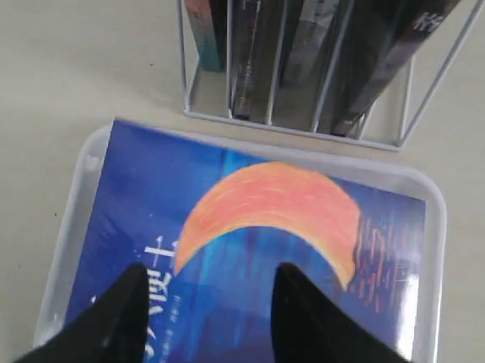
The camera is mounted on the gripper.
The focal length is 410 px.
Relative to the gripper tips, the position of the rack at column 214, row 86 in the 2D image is higher.
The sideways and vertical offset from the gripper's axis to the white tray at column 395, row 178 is 12.8 cm to the right and 2.7 cm down.
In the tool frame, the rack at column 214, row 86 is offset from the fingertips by 0.3 cm to the right, 2.9 cm up and 22.8 cm forward.
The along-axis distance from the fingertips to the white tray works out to 17.2 cm.
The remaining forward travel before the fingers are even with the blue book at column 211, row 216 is 9.9 cm.
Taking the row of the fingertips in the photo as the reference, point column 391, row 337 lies below it.
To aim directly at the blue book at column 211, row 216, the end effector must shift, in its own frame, down.
